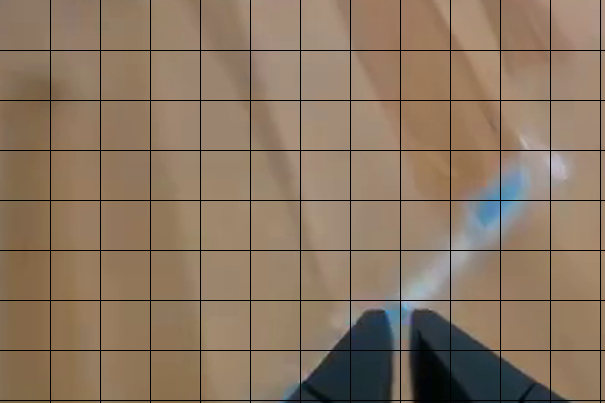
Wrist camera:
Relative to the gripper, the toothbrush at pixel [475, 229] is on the right.
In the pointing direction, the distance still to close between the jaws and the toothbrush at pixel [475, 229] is 4 inches.
